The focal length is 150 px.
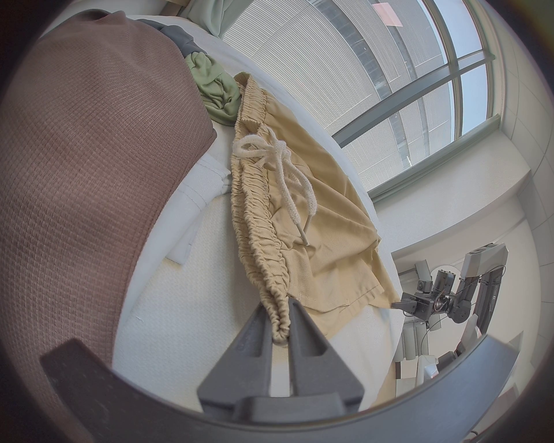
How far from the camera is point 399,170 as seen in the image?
1.447 metres

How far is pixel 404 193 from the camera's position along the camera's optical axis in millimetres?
1474

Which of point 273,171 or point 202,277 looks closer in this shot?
point 202,277

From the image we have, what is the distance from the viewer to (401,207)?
4.920 ft

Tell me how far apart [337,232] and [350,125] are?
1.341 meters

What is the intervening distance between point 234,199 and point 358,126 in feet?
4.720

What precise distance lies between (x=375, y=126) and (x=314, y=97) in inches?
24.27

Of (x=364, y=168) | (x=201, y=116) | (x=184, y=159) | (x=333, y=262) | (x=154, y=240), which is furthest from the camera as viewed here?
(x=364, y=168)

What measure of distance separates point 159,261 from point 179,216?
0.027 m

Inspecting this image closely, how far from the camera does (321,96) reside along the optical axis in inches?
35.88

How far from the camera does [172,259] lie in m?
0.071

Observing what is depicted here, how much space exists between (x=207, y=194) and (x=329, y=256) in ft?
0.482

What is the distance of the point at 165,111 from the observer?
7.3cm

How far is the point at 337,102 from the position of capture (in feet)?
3.075

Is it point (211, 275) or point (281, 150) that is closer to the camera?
point (211, 275)

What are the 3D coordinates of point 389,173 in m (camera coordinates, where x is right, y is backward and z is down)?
(1.368, -1.492, -0.599)

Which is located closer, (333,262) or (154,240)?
(154,240)

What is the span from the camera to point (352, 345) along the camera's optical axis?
0.517 feet

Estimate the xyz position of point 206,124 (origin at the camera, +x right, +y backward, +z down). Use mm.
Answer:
(-65, -113, -89)

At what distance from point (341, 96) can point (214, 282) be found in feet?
4.624

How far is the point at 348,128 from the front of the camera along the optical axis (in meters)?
1.085

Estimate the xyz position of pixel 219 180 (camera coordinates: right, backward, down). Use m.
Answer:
(-0.043, -0.103, -0.030)

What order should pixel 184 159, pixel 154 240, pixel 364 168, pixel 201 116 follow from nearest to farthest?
pixel 154 240, pixel 184 159, pixel 201 116, pixel 364 168
